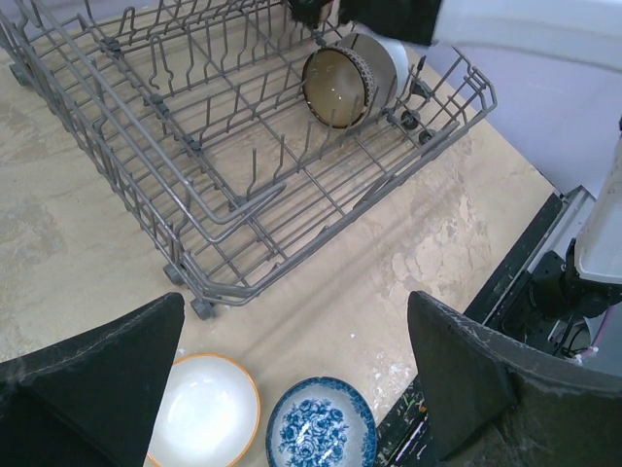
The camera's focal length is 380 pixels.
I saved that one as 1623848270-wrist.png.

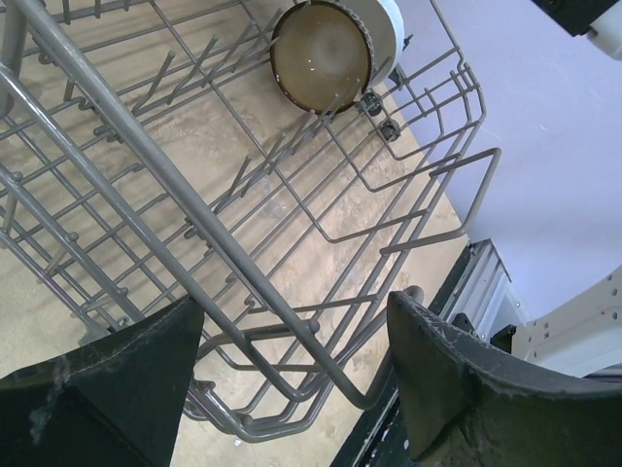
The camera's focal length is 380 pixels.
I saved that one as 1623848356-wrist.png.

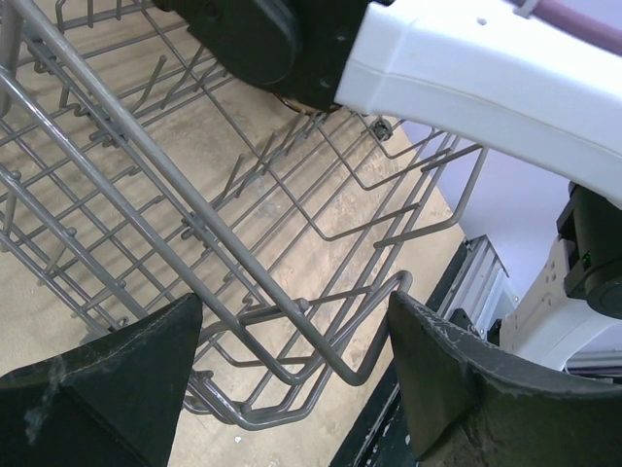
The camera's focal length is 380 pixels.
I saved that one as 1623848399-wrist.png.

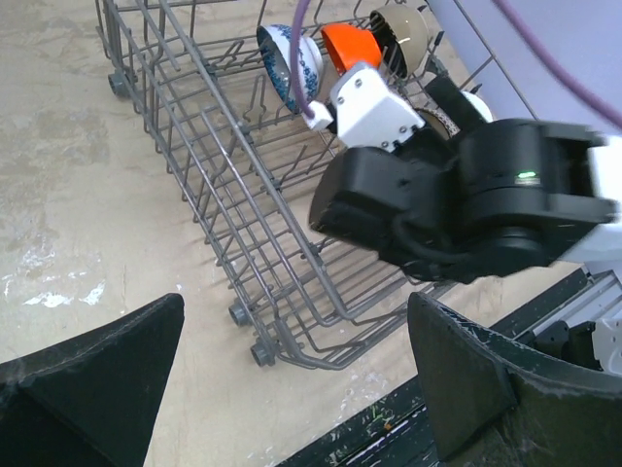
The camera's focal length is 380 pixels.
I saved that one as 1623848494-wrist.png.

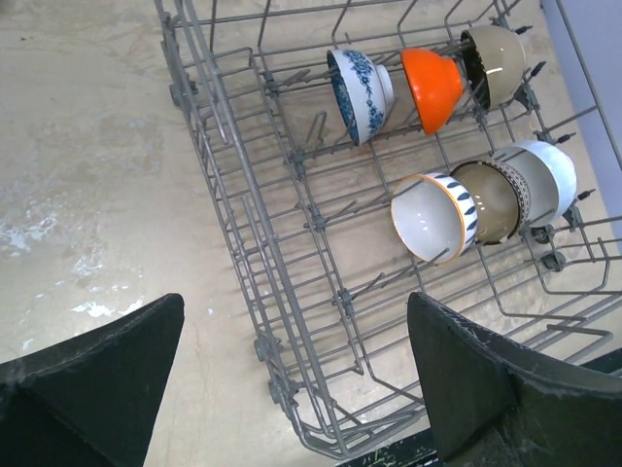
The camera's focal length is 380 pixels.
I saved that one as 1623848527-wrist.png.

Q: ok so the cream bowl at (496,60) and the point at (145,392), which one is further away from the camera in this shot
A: The cream bowl at (496,60)
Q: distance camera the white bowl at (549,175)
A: 18.3 inches
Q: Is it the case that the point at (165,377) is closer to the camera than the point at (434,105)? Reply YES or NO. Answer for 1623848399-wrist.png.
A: YES
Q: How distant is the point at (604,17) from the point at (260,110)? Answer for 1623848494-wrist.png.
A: 23.2 inches
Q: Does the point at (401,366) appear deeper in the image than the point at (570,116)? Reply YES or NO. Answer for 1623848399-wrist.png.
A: NO
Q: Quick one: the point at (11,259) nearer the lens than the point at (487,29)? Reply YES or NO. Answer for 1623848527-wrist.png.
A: YES
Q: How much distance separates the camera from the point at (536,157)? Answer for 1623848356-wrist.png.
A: 23.7 inches
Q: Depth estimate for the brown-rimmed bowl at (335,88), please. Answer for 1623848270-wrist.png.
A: 21.3 inches
